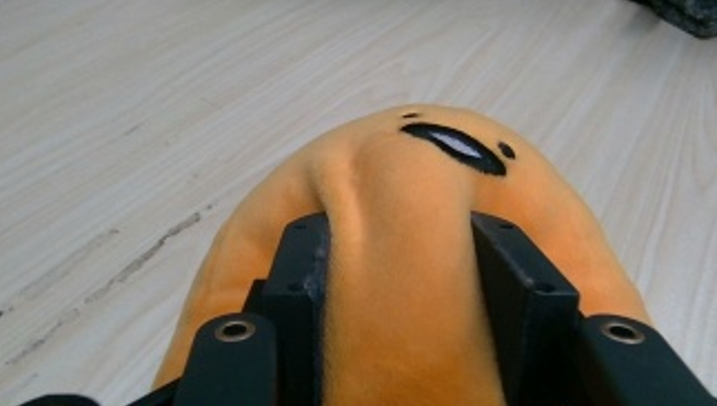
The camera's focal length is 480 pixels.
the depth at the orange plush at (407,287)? 8.9 centimeters
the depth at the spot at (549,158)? 26.2 centimeters
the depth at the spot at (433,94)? 30.5 centimeters
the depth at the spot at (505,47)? 34.7 centimeters
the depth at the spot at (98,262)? 20.9 centimeters
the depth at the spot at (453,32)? 36.2 centimeters
